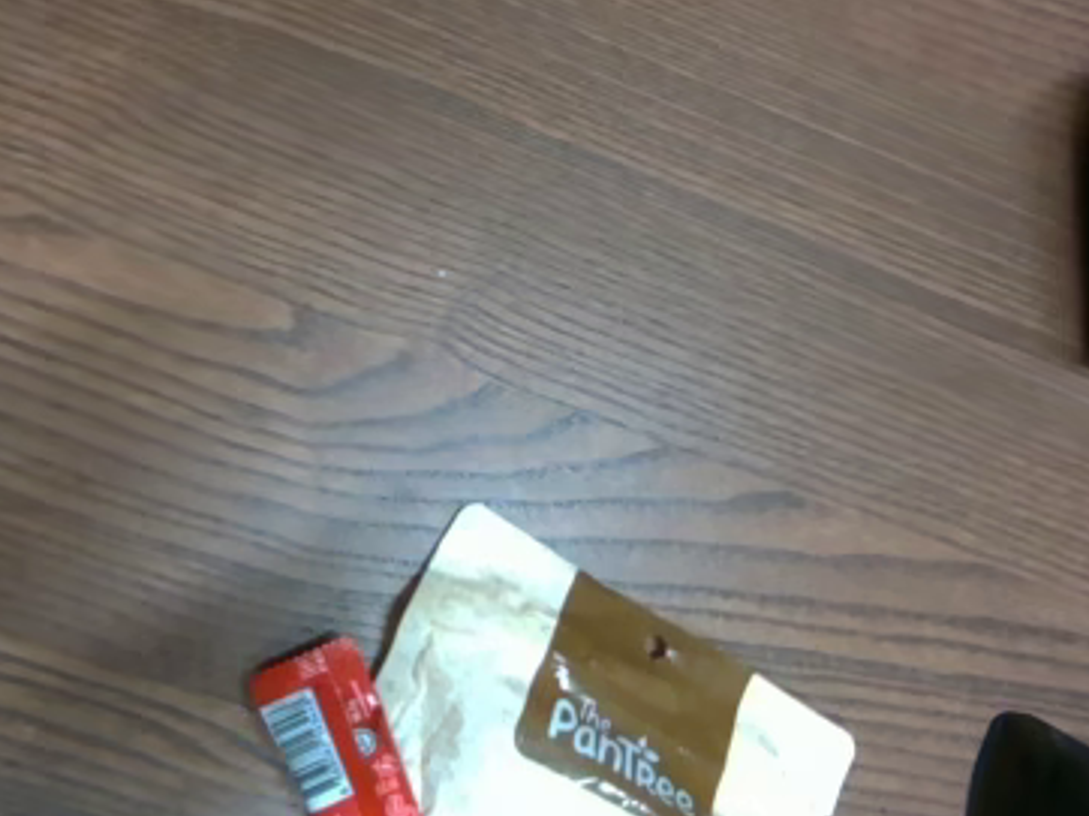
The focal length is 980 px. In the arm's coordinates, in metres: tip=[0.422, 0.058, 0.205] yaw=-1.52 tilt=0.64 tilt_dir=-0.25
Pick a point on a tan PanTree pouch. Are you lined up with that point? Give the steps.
Tan PanTree pouch: pixel (627, 772)
Where the gripper would land if it went straight down: (281, 637)
Offset right in the image ≈ 0.100 m
Offset up in the image ≈ -0.038 m
Image right, in the arm's axes = (cos(yaw), sin(yaw)) = (cos(-1.52), sin(-1.52)) = (0.051, -0.999)
Image up, in the arm's axes = (-sin(yaw), cos(yaw)) = (0.999, 0.051)
Move = offset right * image right + offset up * image up = 0.100 * (0.051, -0.999) + (-0.038) * (0.999, 0.051) = (-0.033, -0.102) m
Target = tip + move = (0.422, 0.058) + (-0.033, -0.102) = (0.389, -0.044) m
Length of the move = sqrt((-0.033)^2 + (-0.102)^2) = 0.107 m
Lined up (within 0.02 m)? 0.107 >= 0.02, so no
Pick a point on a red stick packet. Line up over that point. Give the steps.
Red stick packet: pixel (314, 694)
Where the gripper would land if it went straight down: (281, 637)
Offset right in the image ≈ 0.009 m
Offset up in the image ≈ -0.014 m
Image right, in the arm's axes = (cos(yaw), sin(yaw)) = (cos(-1.52), sin(-1.52)) = (0.051, -0.999)
Image up, in the arm's axes = (-sin(yaw), cos(yaw)) = (0.999, 0.051)
Move = offset right * image right + offset up * image up = 0.009 * (0.051, -0.999) + (-0.014) * (0.999, 0.051) = (-0.014, -0.010) m
Target = tip + move = (0.422, 0.058) + (-0.014, -0.010) = (0.408, 0.048) m
Length of the move = sqrt((-0.014)^2 + (-0.010)^2) = 0.017 m
Already lined up (within 0.02 m)? 0.017 < 0.02, so yes
